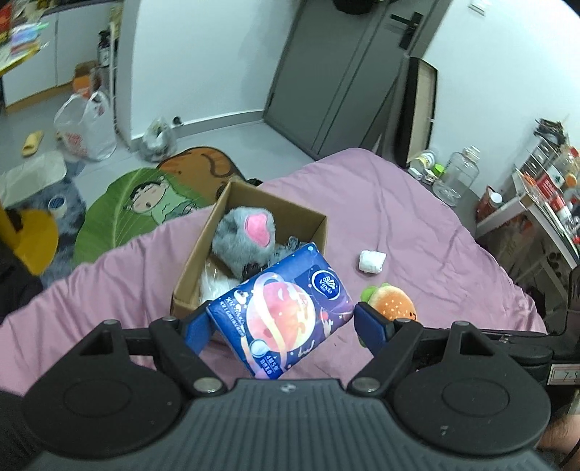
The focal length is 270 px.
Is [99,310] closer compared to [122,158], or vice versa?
[99,310]

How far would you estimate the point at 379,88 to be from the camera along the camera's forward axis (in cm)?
110.6

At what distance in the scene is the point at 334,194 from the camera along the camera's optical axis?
58.3cm

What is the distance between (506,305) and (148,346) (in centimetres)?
76.8

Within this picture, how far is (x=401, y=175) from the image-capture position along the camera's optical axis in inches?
28.13

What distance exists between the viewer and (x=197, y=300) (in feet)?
1.03

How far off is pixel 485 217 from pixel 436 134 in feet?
1.53

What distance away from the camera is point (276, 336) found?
12.0 cm

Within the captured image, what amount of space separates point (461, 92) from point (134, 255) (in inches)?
50.26

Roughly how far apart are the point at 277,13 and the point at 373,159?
3.562 feet

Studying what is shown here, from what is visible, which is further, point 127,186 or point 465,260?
point 127,186

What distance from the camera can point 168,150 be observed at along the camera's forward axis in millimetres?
1148

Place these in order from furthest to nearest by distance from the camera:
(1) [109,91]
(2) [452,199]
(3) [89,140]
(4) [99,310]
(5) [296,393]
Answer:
1. (1) [109,91]
2. (3) [89,140]
3. (2) [452,199]
4. (4) [99,310]
5. (5) [296,393]

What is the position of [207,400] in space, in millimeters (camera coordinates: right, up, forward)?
(-18, -37, 53)

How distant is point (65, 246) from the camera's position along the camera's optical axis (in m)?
0.72

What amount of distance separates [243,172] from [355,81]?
74.4 centimetres

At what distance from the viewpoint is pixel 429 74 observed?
844 mm

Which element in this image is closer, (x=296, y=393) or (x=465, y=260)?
(x=296, y=393)

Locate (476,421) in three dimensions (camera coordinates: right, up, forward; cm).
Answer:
(4.1, -4.0, 3.8)

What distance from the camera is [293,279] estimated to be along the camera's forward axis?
0.445 feet

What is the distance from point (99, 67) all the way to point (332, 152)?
1507 mm

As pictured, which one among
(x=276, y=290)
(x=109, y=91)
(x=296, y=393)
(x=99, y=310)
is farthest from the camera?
(x=109, y=91)

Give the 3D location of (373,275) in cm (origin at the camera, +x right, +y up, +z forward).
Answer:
(15.4, -6.1, 46.0)
